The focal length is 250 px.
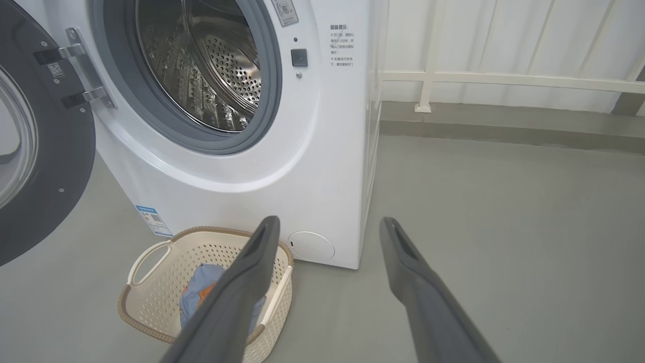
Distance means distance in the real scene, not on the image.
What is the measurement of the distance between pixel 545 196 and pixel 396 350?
698 millimetres

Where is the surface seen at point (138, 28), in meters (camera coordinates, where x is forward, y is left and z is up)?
(0.480, 0.341, 0.284)

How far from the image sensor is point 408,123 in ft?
3.754

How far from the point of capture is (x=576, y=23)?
958mm

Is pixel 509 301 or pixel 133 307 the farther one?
pixel 509 301

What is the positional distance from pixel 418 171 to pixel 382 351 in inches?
25.36

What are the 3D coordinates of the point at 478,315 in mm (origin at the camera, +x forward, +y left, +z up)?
(484, -313, -270)

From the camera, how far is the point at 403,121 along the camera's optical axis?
3.768 feet

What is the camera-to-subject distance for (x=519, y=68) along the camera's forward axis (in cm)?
109.9

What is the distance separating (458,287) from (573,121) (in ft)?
3.400

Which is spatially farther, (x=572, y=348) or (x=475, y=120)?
(x=475, y=120)

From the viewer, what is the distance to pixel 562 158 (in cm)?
94.6

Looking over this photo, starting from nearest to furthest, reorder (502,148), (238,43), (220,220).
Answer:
(220,220)
(238,43)
(502,148)

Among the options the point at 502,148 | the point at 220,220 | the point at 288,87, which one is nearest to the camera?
the point at 288,87

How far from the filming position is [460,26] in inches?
42.79

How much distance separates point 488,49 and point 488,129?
1.083 feet

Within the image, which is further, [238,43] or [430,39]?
[430,39]

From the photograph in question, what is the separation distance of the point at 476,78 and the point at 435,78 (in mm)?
168

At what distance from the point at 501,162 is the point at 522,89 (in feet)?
1.633

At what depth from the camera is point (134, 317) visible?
412 millimetres

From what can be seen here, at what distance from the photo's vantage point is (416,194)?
823 millimetres

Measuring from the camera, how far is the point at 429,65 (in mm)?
1129

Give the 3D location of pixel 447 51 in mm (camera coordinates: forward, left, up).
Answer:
(1144, -541, 566)
